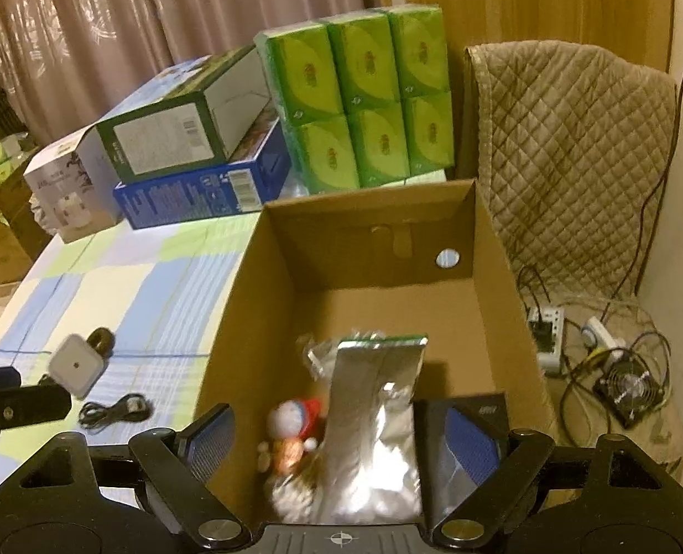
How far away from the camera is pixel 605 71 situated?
53.5cm

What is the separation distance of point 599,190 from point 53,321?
98.1cm

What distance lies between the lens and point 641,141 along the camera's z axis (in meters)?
0.583

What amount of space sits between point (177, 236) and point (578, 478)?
2.158ft

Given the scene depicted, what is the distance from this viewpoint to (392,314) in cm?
44.5

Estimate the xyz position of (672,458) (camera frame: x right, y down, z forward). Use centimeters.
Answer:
(59.9, 30.8, 51.1)

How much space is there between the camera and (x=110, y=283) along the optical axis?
1.916 ft

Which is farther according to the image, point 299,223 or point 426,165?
point 426,165

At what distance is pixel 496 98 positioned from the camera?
58.9cm

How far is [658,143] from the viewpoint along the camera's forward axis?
1.885ft

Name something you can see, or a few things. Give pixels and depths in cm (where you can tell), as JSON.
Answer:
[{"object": "clear crinkled bag", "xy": [317, 353]}, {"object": "coiled black cable", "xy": [113, 408]}, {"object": "cardboard box", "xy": [505, 284], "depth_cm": 29.5}]

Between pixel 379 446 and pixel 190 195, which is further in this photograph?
pixel 190 195

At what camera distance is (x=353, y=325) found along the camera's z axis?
441 mm

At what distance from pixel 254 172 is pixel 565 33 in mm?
572

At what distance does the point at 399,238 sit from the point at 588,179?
47.9cm

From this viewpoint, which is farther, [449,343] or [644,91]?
[644,91]

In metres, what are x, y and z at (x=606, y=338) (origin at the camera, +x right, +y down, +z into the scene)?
(0.506, 0.108, 0.668)

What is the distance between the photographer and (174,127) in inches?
21.33
